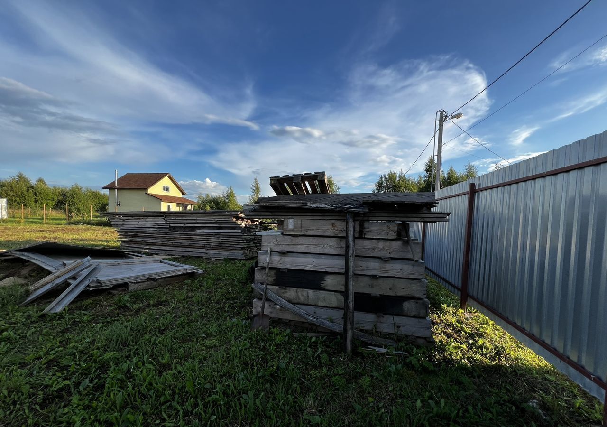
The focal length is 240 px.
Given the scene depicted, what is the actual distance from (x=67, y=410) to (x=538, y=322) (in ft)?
17.2

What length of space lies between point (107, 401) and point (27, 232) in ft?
73.5

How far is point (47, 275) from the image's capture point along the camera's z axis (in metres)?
6.61

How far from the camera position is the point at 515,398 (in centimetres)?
249

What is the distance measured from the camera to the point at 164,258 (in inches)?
377

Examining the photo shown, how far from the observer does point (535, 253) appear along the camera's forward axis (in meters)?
3.17

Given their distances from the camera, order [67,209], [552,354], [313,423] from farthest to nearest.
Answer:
[67,209]
[552,354]
[313,423]

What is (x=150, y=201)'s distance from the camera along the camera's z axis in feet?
97.8

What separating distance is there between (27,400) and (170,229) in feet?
30.2

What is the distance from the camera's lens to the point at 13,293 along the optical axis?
16.2 feet

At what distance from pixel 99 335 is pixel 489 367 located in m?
5.38

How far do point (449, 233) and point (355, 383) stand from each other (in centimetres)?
451

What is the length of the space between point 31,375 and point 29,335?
126cm

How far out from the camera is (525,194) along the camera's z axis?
11.3 feet

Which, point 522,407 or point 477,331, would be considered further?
point 477,331

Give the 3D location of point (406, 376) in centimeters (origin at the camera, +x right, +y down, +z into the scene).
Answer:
(121, 191, 284)

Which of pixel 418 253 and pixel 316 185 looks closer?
pixel 418 253

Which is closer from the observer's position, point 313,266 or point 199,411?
point 199,411

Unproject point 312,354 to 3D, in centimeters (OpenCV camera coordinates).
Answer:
(12, 187, 323)

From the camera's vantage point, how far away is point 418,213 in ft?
11.0

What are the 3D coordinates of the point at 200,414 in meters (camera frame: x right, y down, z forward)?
(-0.98, 1.91, 2.31)

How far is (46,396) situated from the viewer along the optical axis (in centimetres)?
246

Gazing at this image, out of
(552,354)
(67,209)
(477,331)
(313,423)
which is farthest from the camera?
(67,209)
